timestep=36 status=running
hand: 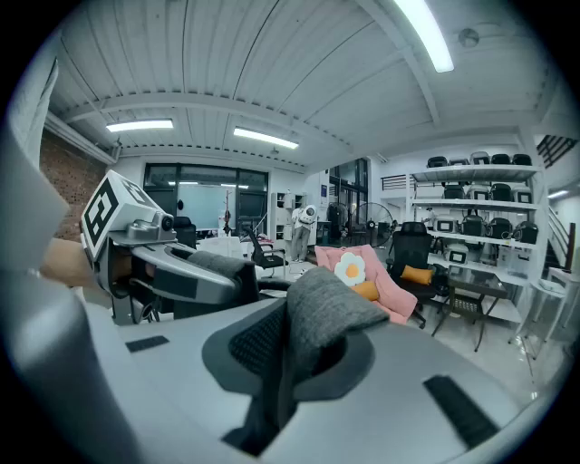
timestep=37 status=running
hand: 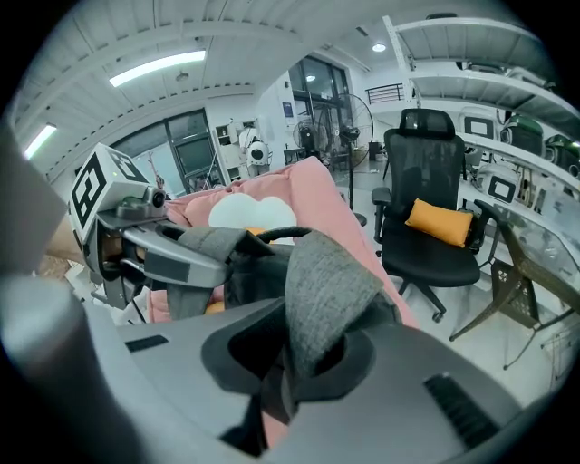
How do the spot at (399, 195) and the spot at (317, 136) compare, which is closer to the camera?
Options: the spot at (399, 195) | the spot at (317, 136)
the spot at (399, 195)
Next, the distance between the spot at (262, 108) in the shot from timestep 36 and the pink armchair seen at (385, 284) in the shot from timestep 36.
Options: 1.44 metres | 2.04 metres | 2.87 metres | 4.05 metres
2.87 metres
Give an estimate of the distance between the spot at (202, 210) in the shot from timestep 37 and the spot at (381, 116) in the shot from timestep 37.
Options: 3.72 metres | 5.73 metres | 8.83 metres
8.83 metres
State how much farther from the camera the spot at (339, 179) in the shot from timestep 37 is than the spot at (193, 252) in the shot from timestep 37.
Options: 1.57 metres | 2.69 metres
2.69 metres
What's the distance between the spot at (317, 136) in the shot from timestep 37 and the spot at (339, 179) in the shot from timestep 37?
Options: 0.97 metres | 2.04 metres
2.04 metres
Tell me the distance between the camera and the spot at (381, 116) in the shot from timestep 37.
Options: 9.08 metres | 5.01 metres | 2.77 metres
5.01 metres
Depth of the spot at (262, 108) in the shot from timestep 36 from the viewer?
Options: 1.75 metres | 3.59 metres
1.75 metres
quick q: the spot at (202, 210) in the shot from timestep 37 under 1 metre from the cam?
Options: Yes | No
Yes
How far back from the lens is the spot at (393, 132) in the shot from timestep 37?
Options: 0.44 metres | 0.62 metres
0.62 metres
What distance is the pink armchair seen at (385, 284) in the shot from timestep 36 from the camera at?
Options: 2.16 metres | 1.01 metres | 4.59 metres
1.01 metres
